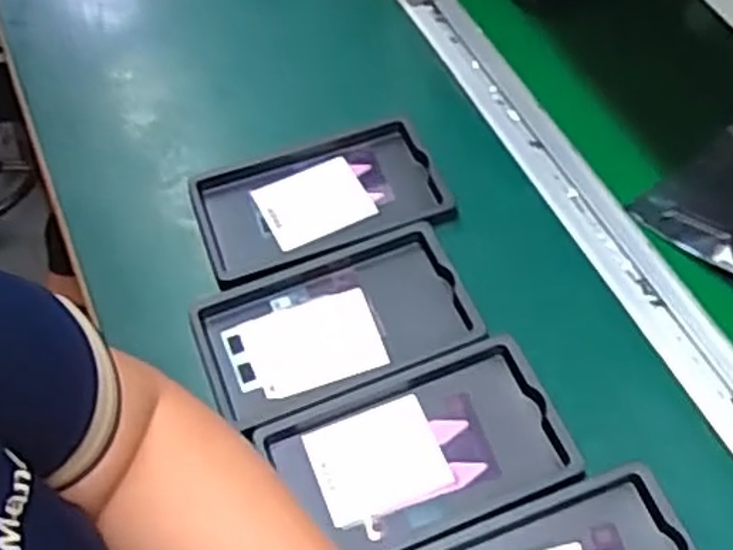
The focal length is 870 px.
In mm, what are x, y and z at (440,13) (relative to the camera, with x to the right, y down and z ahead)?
(58, -204, 679)

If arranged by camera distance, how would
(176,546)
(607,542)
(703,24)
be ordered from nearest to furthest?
(176,546), (607,542), (703,24)

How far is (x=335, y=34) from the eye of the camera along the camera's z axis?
26.73 inches

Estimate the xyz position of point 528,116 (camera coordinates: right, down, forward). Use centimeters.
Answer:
(11.6, -11.3, 62.2)

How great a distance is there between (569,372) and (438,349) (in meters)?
0.113

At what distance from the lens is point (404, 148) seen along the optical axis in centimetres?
59.8

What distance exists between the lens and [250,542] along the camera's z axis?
374mm

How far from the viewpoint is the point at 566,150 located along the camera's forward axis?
1.972 feet

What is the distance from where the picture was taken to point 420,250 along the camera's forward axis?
21.73 inches

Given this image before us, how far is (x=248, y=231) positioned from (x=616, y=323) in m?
0.244

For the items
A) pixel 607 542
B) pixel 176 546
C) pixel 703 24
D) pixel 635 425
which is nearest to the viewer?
pixel 176 546

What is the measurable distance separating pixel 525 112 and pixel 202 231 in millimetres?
245

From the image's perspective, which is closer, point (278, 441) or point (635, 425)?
point (278, 441)

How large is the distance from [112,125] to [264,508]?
34.5cm

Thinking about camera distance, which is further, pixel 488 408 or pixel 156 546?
pixel 488 408

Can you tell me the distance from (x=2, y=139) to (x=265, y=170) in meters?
1.076

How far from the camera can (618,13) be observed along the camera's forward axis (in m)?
0.656

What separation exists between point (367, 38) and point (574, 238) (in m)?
0.232

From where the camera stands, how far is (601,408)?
21.58 inches

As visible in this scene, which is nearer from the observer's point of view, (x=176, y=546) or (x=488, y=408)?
(x=176, y=546)

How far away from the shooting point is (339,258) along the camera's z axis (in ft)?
1.793

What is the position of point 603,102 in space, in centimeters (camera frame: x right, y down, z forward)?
(18.0, -13.1, 66.0)

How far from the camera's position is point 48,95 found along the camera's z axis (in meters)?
0.648
